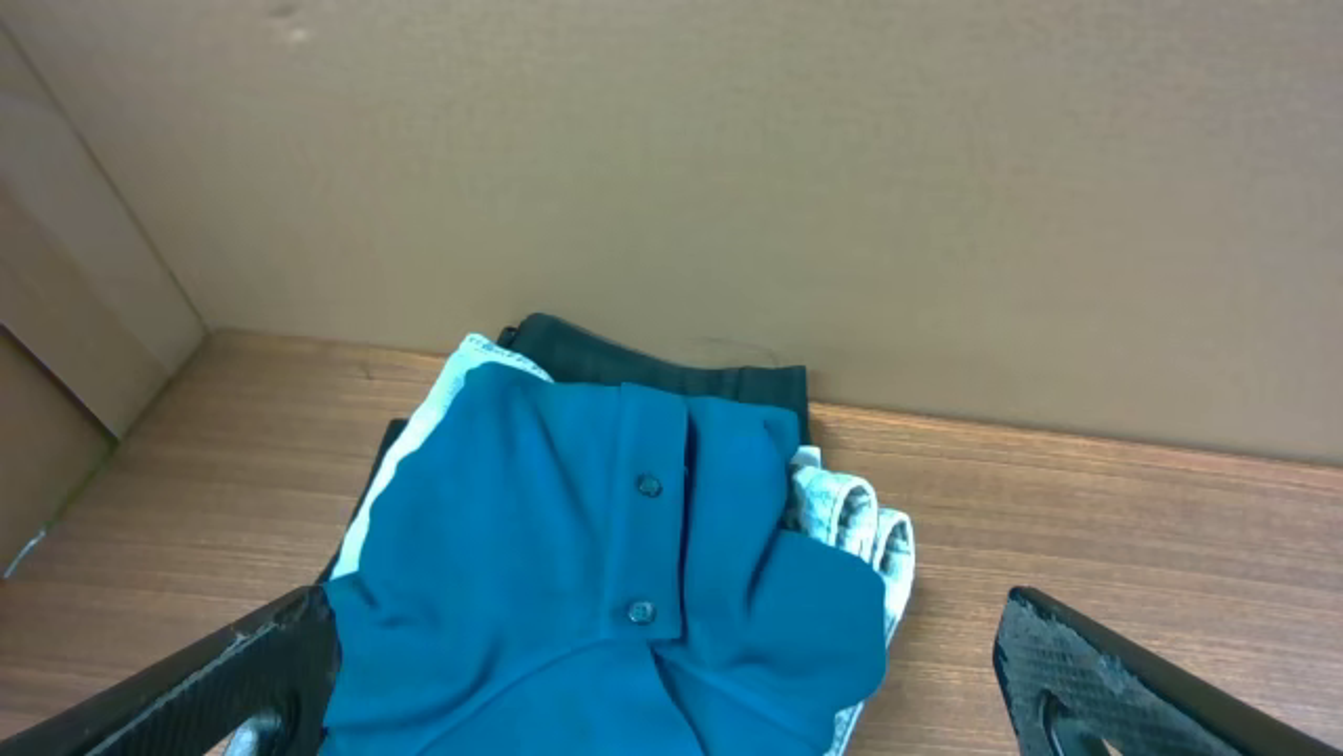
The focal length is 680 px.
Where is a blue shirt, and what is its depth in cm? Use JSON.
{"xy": [584, 605], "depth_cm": 28.1}
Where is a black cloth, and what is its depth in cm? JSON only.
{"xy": [576, 355], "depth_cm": 45.6}
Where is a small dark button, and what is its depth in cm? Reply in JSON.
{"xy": [651, 486], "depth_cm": 32.5}
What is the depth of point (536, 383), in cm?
37.0
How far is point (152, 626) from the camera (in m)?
0.390
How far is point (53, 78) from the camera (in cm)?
39.9
